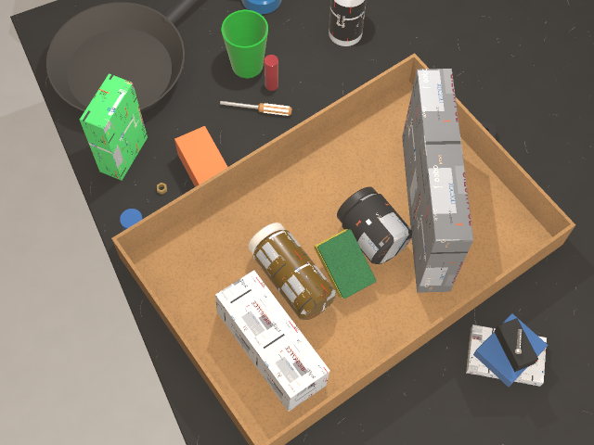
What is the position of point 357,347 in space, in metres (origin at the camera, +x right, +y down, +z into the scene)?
(0.094, 0.193, 1.400)

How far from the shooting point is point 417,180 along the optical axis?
1.41 metres

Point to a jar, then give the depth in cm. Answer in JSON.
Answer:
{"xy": [374, 225], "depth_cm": 140.1}

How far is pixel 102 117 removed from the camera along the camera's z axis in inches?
54.42

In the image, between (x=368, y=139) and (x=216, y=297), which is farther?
(x=368, y=139)

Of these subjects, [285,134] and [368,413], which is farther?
[285,134]

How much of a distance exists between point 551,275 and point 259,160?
0.51 meters

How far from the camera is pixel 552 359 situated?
4.584ft

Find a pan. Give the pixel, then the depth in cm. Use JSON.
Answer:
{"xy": [117, 51], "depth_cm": 163.3}

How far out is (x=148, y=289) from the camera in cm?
136.1

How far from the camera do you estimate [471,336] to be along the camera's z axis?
139.1 centimetres

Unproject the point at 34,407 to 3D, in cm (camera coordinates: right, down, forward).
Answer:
(-58.2, 41.1, 201.4)

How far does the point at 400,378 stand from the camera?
138.2 centimetres

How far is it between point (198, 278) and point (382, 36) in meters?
0.57

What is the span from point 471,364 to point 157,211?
53.7 centimetres

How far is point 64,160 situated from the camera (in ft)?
7.49

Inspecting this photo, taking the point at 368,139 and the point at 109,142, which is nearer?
the point at 109,142

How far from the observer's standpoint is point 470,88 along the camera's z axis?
5.283ft

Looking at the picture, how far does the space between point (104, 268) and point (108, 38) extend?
0.69 meters
